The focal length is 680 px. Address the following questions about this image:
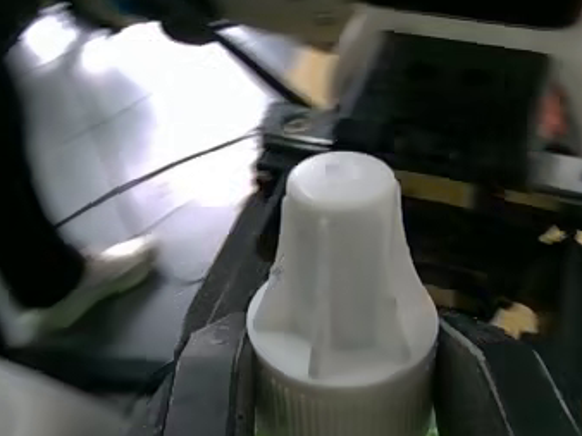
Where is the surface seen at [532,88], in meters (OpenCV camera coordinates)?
(0.046, -0.024, 0.130)

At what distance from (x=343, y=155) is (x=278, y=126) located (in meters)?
0.061

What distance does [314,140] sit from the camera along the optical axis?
0.146 metres

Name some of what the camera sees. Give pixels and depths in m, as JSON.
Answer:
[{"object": "white cap", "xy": [340, 312], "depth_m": 0.085}]

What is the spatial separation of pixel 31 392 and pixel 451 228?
12.06 inches

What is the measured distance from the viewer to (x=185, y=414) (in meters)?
0.071

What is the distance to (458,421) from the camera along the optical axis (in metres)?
0.083

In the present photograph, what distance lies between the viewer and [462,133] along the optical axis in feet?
0.429

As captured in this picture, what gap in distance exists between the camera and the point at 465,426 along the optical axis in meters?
0.081

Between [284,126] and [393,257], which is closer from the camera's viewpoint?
[393,257]

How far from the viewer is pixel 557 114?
0.136m

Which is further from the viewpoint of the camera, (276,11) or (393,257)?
(276,11)

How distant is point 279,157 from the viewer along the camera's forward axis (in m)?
0.148

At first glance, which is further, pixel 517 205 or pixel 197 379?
pixel 517 205

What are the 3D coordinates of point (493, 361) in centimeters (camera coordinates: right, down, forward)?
(2.4, 1.7, 7.8)

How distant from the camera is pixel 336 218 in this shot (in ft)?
0.270

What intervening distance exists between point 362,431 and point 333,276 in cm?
2.2
